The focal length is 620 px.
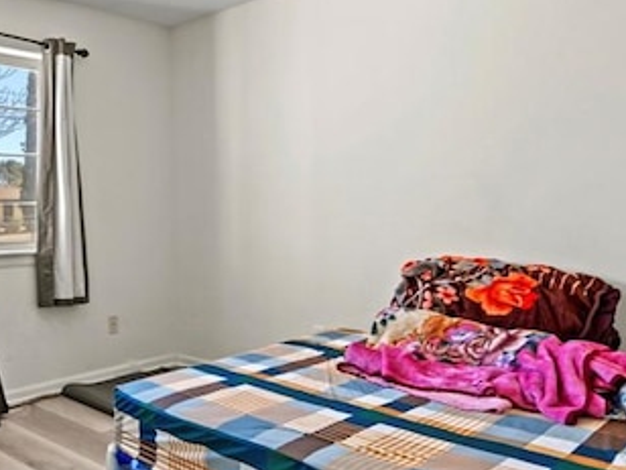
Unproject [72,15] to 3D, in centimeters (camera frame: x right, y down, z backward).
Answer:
(-151, -137, -367)

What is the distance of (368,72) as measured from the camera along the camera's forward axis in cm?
341

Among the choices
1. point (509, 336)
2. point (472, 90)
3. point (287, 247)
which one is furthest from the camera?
point (287, 247)

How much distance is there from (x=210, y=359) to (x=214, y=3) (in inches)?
91.2

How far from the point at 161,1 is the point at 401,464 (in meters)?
3.12

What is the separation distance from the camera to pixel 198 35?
13.6 feet

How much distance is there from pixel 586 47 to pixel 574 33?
8cm

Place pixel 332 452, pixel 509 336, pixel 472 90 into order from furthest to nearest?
pixel 472 90, pixel 509 336, pixel 332 452

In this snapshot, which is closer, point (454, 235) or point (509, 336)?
point (509, 336)

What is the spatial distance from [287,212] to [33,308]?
162 cm

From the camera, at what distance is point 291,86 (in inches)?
146

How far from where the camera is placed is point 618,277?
9.15 ft

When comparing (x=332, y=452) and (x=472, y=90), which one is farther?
(x=472, y=90)

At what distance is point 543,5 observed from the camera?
9.53 feet

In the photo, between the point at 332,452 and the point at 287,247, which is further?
the point at 287,247

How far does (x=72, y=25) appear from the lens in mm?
3666

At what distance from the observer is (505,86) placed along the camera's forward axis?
302cm

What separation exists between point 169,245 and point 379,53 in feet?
6.39

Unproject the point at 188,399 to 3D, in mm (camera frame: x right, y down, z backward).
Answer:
(-435, 563, -2092)

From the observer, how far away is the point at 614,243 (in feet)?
9.16

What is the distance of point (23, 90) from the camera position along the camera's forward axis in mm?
3504

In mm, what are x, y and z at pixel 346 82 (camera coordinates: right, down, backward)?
(159, -837, -3489)

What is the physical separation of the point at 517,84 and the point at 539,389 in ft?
4.70
